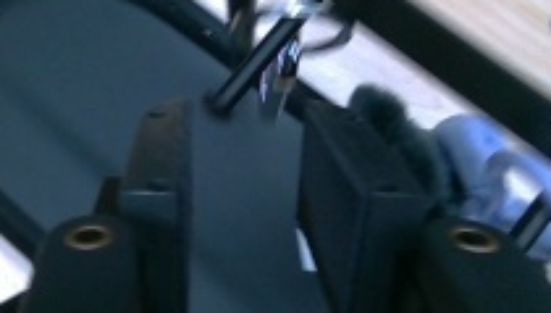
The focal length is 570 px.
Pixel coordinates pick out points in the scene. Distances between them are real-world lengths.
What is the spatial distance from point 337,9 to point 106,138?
7.90 inches

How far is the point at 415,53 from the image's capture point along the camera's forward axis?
13.4 centimetres

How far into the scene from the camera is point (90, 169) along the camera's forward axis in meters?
0.303

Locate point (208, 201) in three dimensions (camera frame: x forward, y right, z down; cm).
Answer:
(30.5, -3.6, 2.4)

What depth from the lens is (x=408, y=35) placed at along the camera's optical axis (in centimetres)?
13.1

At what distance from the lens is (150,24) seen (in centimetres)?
31.7

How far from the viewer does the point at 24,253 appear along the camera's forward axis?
29.4 centimetres

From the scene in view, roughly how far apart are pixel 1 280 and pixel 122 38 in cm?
14.8

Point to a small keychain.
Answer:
(287,56)

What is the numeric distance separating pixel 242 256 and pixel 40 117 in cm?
13.6

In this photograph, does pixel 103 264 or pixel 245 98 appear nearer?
pixel 103 264

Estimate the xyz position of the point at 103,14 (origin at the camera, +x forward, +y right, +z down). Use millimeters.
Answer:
(316, -99, -82)

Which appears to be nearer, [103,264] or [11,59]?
[103,264]

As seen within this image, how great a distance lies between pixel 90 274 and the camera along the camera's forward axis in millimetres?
64

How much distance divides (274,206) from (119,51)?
0.402ft

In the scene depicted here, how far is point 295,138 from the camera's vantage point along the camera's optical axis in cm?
31.4

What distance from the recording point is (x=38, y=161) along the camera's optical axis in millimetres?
302
